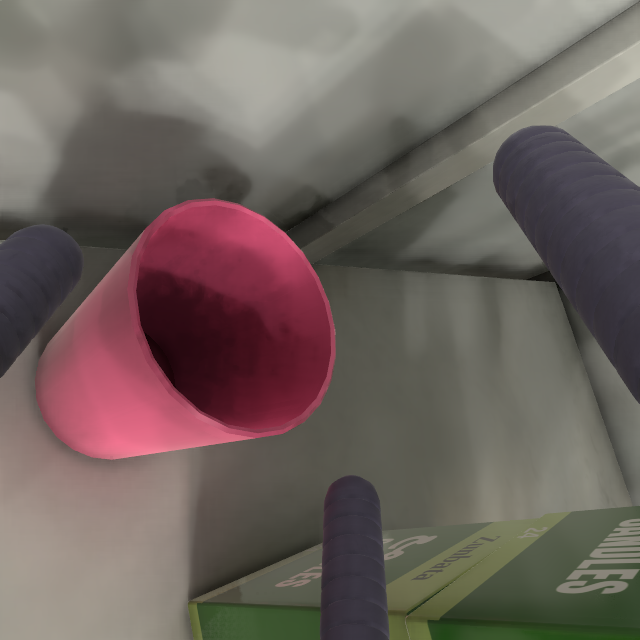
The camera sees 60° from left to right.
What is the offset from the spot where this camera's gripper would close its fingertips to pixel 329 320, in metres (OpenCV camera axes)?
(0.007, 0.001, 0.062)

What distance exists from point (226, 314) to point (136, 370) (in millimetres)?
83

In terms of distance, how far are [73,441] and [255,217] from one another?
11.3cm

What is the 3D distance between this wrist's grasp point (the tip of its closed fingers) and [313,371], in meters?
0.062

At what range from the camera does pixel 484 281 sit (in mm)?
529

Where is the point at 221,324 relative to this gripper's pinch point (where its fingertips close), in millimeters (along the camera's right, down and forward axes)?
(-39, 2, 97)

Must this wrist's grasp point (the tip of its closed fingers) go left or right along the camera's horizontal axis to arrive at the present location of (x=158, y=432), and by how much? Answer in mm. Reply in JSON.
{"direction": "left", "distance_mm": 48}

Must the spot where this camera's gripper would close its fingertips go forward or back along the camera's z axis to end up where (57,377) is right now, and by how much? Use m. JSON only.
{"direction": "forward", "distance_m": 0.058}

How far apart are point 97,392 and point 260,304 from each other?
0.072m

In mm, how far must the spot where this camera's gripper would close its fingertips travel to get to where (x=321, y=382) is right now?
56

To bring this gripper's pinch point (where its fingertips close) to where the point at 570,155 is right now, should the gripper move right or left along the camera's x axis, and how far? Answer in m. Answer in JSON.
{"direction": "right", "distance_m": 0.044}

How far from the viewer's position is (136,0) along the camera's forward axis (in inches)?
6.02

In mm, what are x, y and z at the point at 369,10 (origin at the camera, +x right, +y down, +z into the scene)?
(16, -100, 178)

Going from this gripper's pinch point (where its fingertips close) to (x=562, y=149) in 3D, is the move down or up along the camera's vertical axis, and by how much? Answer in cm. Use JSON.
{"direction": "up", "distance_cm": 2.8}

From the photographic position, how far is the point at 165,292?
0.233 metres

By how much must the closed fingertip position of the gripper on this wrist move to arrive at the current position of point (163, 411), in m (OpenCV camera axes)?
(-0.042, 0.027, 0.018)

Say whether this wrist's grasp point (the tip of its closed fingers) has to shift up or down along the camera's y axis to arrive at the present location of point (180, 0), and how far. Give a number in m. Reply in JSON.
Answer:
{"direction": "up", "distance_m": 0.090}

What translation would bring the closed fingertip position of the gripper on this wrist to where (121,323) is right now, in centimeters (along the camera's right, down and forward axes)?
(-5.2, 0.1, 1.3)

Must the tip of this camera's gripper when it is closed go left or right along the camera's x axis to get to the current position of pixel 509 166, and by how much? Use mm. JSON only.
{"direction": "right", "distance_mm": 38}

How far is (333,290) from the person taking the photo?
369 millimetres
